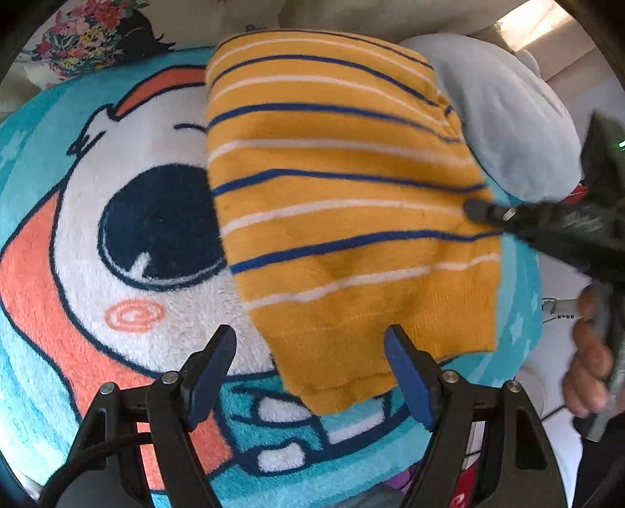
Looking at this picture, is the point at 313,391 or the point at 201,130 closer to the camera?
the point at 313,391

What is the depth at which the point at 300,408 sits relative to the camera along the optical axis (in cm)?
14.8

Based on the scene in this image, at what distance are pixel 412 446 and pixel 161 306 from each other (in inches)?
10.13

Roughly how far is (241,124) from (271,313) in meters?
0.096

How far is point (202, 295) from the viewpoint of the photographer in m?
0.140

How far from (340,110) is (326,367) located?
5.46 inches

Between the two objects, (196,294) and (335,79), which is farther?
(196,294)

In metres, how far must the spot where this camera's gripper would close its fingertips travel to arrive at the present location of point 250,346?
0.046

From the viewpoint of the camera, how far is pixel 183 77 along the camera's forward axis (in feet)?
0.497

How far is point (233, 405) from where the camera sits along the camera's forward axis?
0.133m

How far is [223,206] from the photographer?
0.110 m

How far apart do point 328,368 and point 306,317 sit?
0.111 feet

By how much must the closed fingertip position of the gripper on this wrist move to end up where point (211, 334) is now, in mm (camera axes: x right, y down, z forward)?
(-63, 11, 8)

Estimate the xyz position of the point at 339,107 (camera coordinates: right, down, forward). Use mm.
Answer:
(15, -82, 108)

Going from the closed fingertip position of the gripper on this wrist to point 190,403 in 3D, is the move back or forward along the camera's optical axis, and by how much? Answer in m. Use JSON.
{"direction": "back", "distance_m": 0.069}

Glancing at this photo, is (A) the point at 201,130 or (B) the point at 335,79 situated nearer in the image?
(B) the point at 335,79

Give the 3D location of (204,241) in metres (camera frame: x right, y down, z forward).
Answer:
(-0.069, -0.013, 0.145)

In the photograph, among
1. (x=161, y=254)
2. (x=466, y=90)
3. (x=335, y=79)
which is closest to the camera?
(x=335, y=79)

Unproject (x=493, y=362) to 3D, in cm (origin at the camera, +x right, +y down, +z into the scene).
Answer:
(24.0, 13.2, 22.9)

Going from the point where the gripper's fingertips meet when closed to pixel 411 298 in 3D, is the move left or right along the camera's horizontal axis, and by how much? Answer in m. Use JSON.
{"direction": "right", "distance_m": 0.061}

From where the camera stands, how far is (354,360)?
12.6 centimetres

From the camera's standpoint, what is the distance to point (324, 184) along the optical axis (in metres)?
0.116

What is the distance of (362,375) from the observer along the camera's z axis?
0.128m

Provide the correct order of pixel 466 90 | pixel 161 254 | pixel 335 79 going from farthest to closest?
pixel 466 90 → pixel 161 254 → pixel 335 79

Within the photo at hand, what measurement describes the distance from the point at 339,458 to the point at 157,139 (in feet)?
0.961

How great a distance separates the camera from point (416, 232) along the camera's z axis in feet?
0.431

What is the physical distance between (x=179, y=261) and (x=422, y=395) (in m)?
0.149
